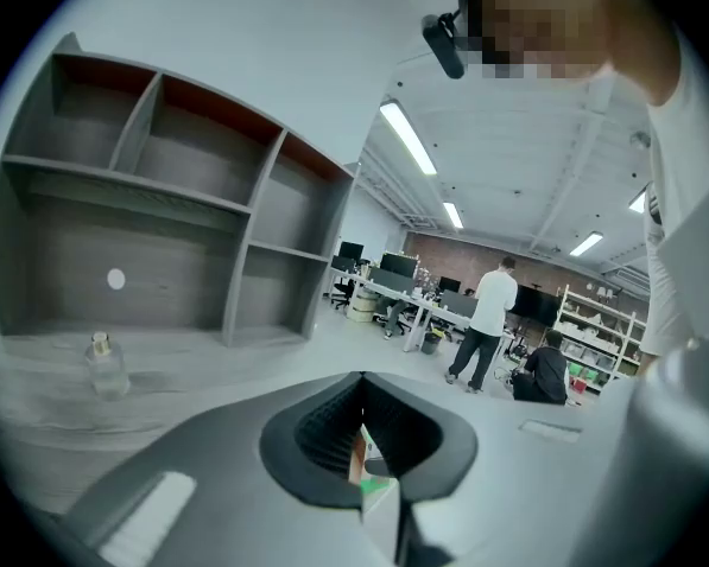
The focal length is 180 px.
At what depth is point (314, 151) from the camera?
401mm

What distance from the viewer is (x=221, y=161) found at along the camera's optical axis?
339mm

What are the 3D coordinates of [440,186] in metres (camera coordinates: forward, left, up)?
(2.885, -1.580, 1.808)

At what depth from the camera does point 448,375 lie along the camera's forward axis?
6.080 feet

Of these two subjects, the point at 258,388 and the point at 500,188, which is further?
the point at 500,188

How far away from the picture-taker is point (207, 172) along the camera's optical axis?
0.325 metres

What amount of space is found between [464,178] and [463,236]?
6.980 feet

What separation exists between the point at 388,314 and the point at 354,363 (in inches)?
60.63

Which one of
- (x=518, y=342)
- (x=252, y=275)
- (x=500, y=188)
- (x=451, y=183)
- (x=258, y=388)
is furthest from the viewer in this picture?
(x=518, y=342)

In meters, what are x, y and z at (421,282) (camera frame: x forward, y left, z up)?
(2.539, -0.982, 0.009)

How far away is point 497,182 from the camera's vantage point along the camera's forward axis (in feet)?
6.889

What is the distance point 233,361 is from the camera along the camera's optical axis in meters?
0.350

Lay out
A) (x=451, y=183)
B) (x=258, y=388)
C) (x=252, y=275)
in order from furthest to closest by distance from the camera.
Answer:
(x=451, y=183), (x=252, y=275), (x=258, y=388)

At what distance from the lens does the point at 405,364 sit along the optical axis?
205.4cm

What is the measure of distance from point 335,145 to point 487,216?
4183 mm

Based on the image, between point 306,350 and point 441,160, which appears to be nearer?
point 306,350

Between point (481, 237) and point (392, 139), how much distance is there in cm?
340.7

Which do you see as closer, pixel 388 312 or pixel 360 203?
pixel 388 312

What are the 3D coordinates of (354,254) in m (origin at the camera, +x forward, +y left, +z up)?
(3.373, 0.001, 0.557)

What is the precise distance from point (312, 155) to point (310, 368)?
0.572m

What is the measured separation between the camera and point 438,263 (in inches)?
180.70

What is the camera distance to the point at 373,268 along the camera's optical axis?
291.1 cm

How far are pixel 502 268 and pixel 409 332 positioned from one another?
6.881 feet
